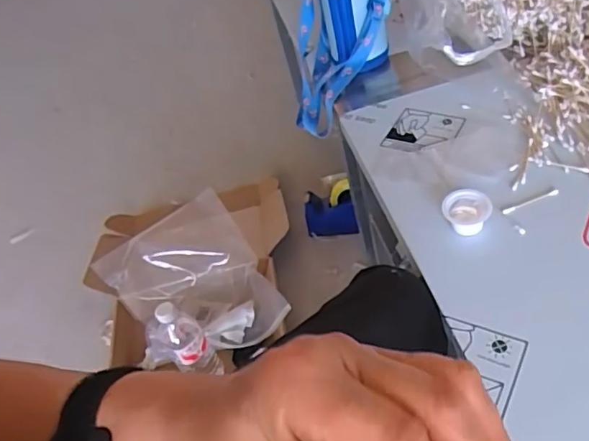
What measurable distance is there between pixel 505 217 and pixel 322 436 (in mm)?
479

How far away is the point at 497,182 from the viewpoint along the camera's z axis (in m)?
0.624

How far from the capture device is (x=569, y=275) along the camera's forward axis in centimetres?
52.3

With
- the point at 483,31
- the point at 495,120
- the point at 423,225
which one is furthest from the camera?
the point at 483,31

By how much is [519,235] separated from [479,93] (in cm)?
26.9

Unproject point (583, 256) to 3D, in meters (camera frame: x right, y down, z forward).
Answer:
(0.304, 0.038, 0.531)

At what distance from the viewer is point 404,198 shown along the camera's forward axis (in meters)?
0.645

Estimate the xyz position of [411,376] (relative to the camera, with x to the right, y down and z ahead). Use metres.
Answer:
(0.042, 0.055, 0.187)

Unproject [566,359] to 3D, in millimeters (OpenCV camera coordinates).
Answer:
(249, 128, 464)

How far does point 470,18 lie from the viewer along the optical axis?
31.05 inches

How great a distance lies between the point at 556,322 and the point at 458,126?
1.055 ft

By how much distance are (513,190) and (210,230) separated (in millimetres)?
752

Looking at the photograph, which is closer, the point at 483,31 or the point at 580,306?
the point at 580,306

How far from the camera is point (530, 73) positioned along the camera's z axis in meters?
0.728

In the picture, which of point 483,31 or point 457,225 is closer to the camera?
point 457,225

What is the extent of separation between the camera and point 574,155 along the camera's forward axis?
24.65 inches

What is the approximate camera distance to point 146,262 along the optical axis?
1.156m

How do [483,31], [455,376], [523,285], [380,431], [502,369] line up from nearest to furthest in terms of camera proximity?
[380,431]
[455,376]
[502,369]
[523,285]
[483,31]

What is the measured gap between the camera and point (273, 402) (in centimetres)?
18.6

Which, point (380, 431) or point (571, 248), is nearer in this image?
point (380, 431)

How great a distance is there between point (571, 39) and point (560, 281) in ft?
1.329

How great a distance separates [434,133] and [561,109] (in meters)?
0.170

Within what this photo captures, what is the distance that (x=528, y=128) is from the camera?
670 millimetres
